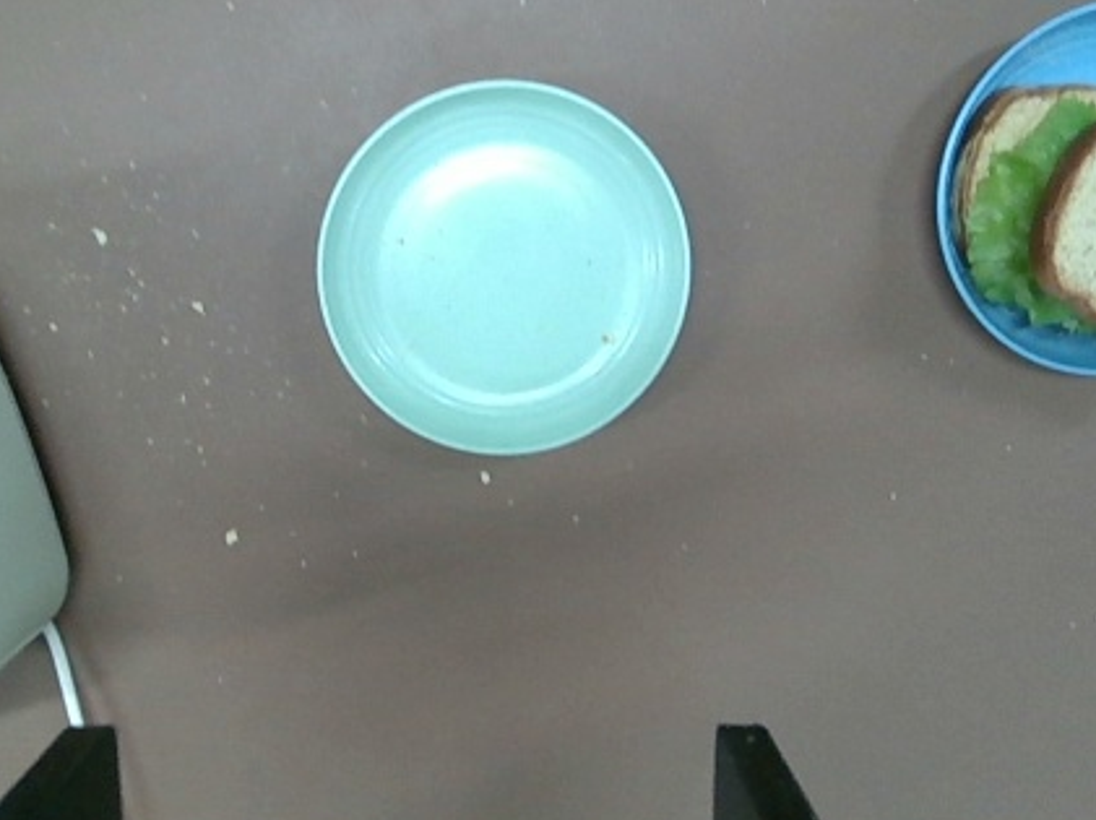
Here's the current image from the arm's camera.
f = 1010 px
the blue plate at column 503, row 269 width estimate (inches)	7.8
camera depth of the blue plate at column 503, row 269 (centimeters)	55.2
